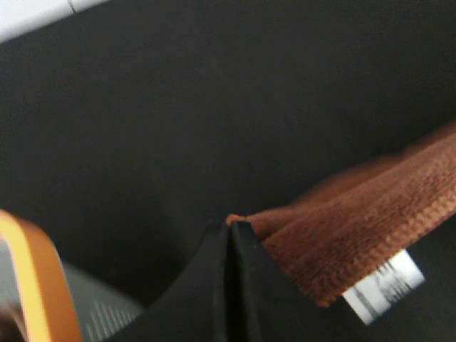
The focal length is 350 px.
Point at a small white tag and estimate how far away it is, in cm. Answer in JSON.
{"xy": [382, 286], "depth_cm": 30.6}
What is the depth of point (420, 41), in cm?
46.0
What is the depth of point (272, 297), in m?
0.074
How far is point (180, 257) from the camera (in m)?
0.366
